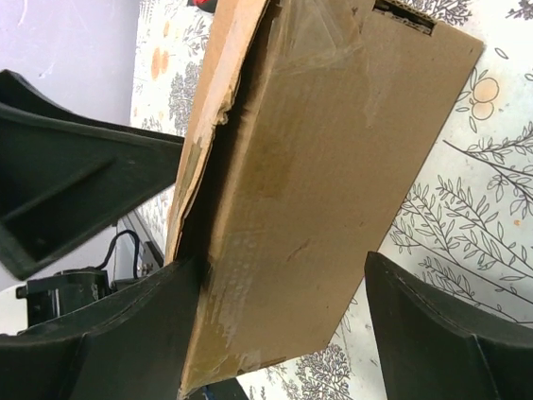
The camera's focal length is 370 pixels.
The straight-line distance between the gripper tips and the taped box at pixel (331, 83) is 7.0 centimeters.
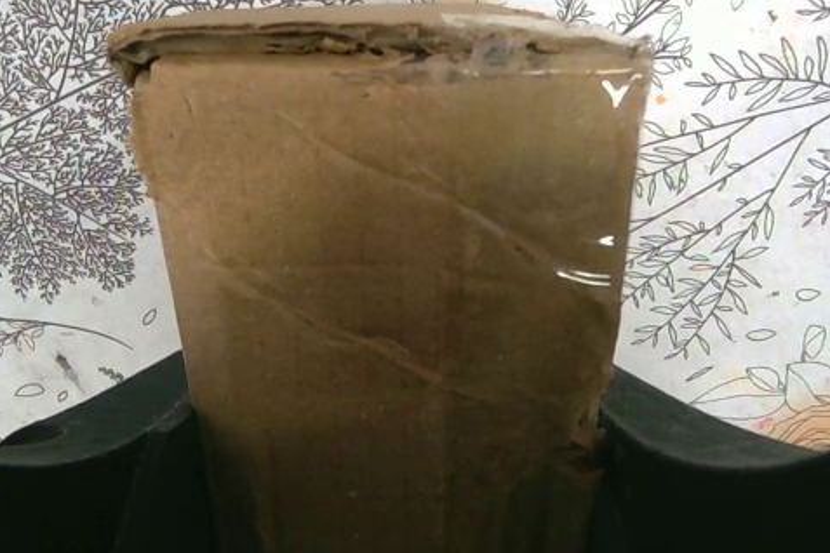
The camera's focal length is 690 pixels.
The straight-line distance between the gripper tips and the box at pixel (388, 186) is 8.1 centimeters.
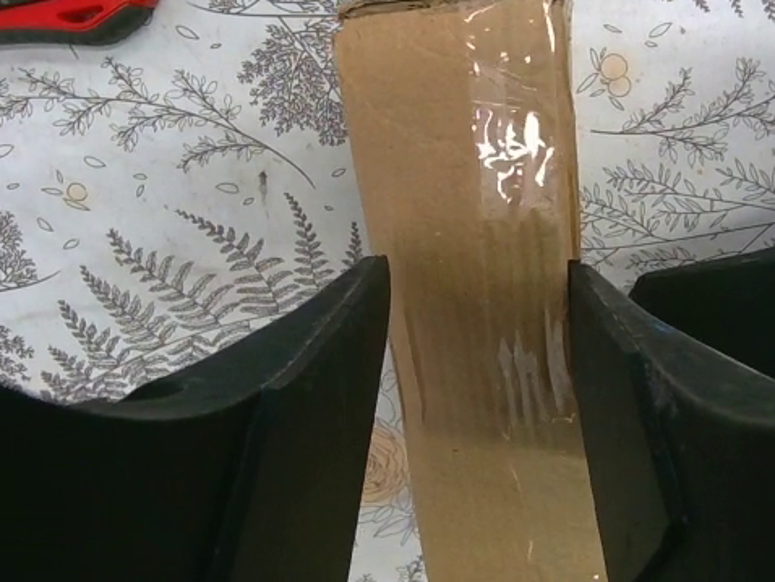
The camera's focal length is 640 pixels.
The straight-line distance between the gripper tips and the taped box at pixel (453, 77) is 4.6 centimeters.
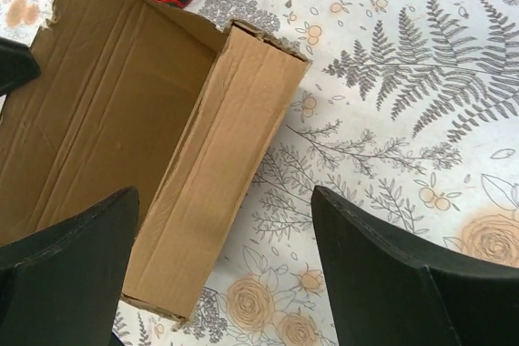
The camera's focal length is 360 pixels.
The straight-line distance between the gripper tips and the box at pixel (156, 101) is 10.5 centimeters.
